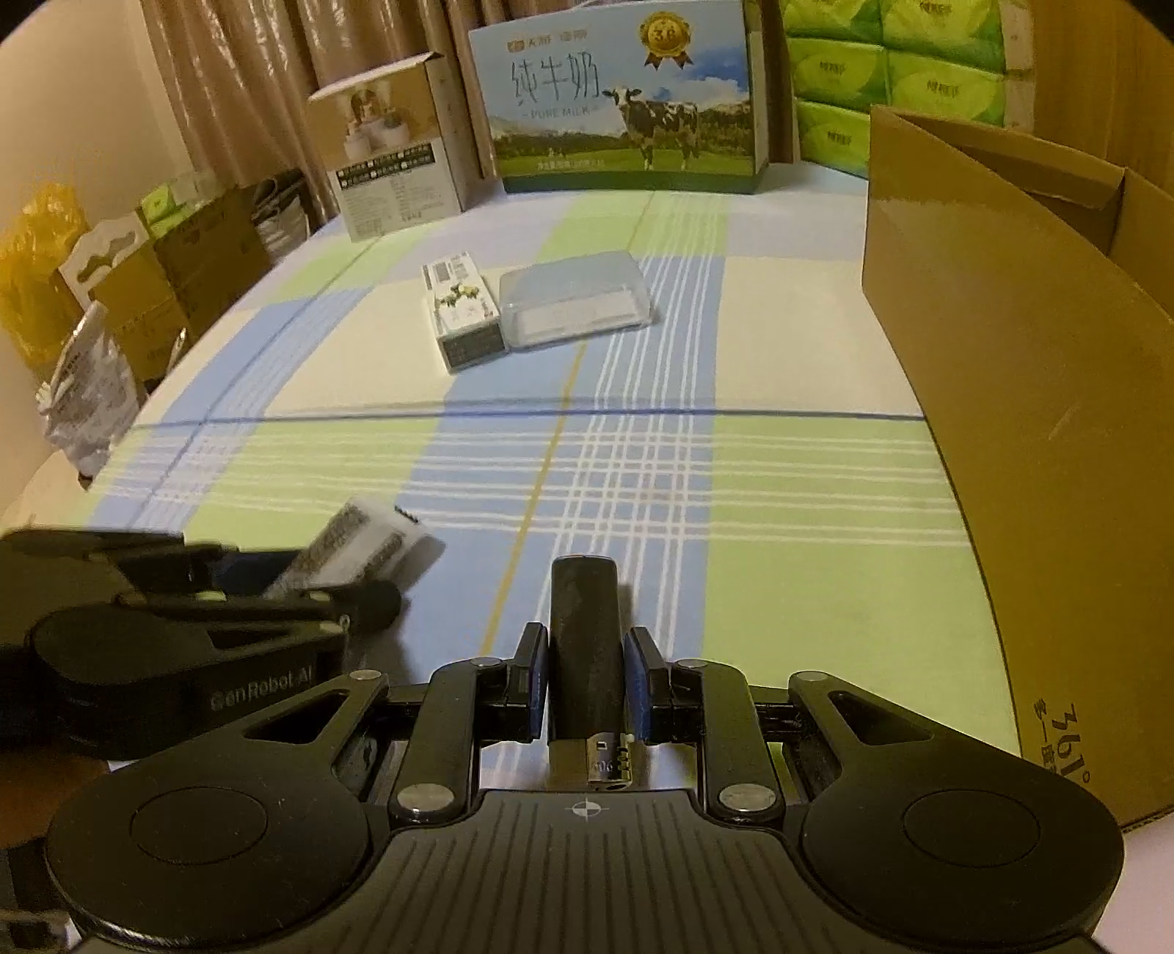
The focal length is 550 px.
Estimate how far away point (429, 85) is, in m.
0.40
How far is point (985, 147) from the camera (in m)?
0.20
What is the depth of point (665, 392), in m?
0.27
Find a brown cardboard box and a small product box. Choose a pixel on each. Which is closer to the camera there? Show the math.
Brown cardboard box: at (1021, 276), depth ≈ 12.1 cm
Small product box: at (458, 303), depth ≈ 31.5 cm
Comparison: 12.1 < 31.5
Closer: brown cardboard box
